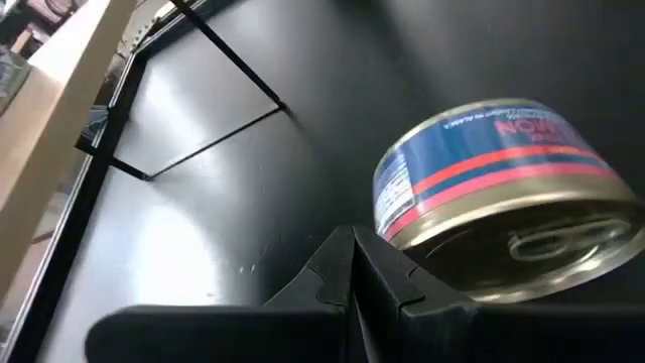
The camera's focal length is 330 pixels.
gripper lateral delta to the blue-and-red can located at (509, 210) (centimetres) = right 3.7
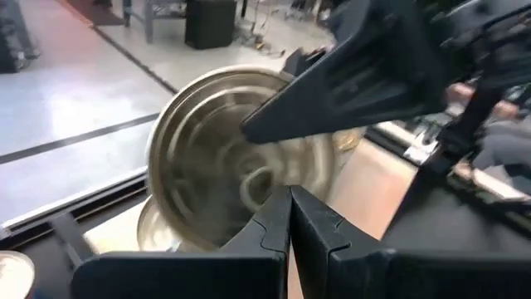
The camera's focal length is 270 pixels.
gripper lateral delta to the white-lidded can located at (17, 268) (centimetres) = left 27.9
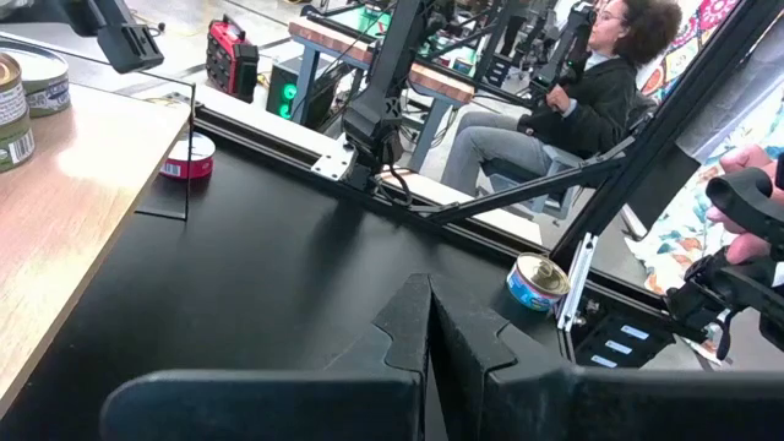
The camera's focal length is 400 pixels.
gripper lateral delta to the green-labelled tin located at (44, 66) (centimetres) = left 32.3
